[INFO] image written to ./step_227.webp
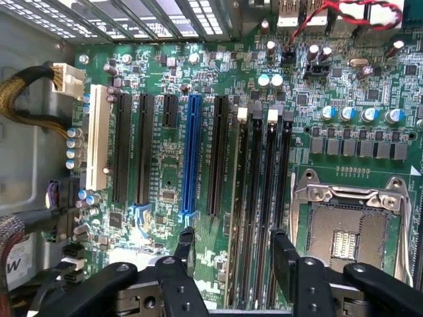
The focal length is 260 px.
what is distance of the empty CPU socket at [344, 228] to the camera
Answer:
18.0 centimetres or so.
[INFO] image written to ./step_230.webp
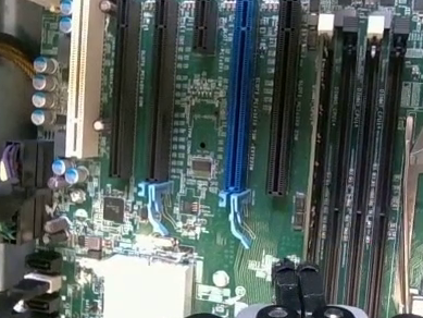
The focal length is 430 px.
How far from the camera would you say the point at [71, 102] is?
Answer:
The depth is 22.0 centimetres.
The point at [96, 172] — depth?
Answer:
Close to 23.5 centimetres.
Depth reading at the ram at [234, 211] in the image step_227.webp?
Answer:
18.6 centimetres.
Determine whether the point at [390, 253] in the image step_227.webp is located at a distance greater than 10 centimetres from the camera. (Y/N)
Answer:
Y
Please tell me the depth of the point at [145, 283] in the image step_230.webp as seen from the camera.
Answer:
22.0 centimetres or so.
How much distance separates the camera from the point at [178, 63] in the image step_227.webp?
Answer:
The point at [178, 63] in the image step_227.webp sits about 20.6 centimetres away.
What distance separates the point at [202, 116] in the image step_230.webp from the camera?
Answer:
Looks like 21.4 centimetres.
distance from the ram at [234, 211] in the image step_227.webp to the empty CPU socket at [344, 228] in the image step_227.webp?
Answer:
7.8 centimetres
